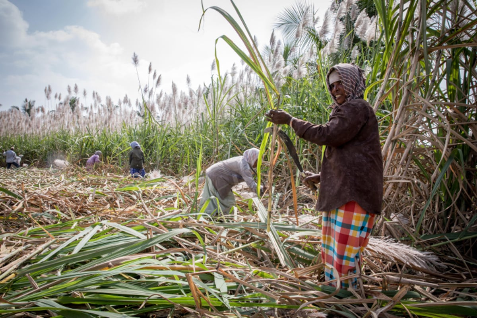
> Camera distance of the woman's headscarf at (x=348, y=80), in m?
1.87 m
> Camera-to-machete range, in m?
1.97 m
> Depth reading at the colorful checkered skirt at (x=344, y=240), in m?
1.91 m
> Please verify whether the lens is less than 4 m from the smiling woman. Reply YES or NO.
YES
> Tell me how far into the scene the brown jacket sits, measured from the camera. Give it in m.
1.87 m
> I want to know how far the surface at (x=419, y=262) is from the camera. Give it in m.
2.02 m
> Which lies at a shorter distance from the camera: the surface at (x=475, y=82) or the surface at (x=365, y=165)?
the surface at (x=365, y=165)
